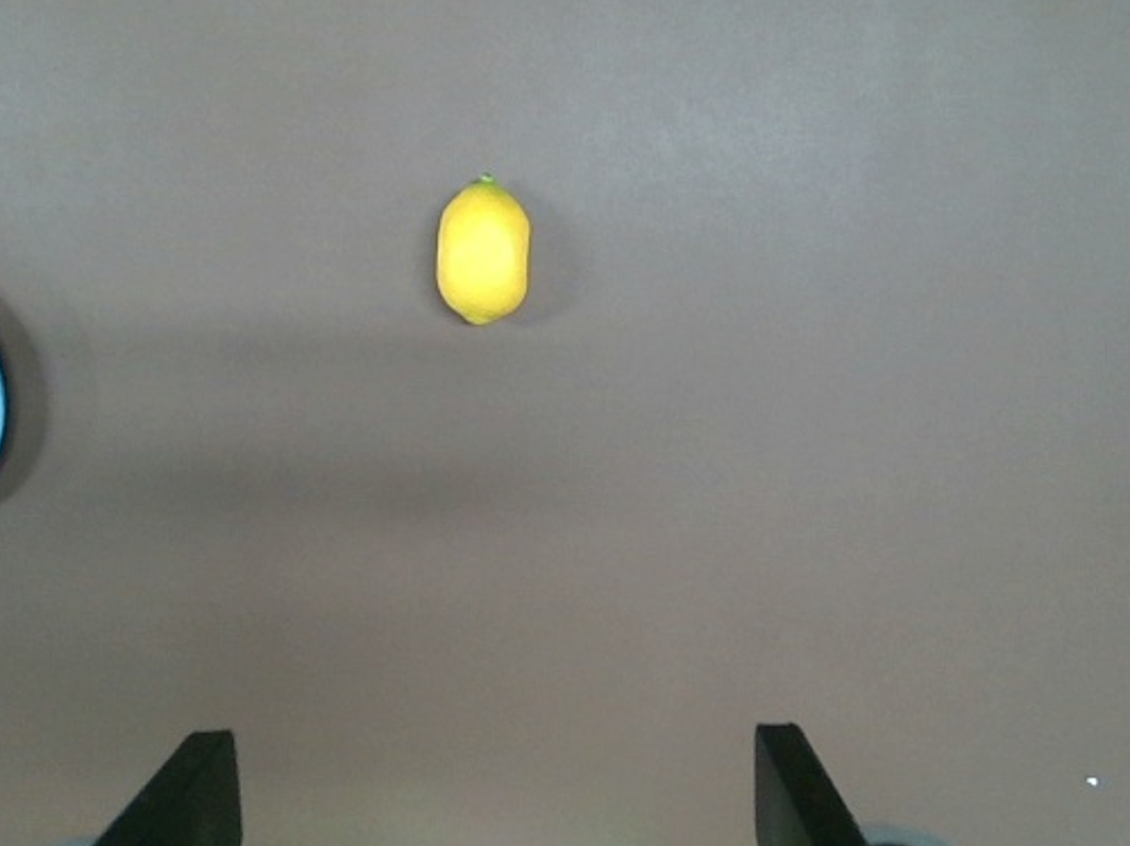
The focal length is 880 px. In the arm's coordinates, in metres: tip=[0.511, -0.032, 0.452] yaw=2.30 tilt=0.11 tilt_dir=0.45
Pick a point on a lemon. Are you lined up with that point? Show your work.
Lemon: pixel (484, 250)
Spot straight below the gripper: (554, 360)
Offset right in the image ≈ -0.040 m
Offset up in the image ≈ 0.078 m
Image right, in the arm's axes = (cos(yaw), sin(yaw)) = (cos(2.30), sin(2.30)) = (-0.666, 0.746)
Image up, in the arm's axes = (-sin(yaw), cos(yaw)) = (-0.746, -0.666)
Move = offset right * image right + offset up * image up = -0.040 * (-0.666, 0.746) + 0.078 * (-0.746, -0.666) = (-0.032, -0.082) m
Target = tip + move = (0.511, -0.032) + (-0.032, -0.082) = (0.479, -0.114) m
Distance to move = sqrt((-0.032)^2 + (-0.082)^2) = 0.088 m
Lined up (within 0.02 m)? 0.088 >= 0.02, so no
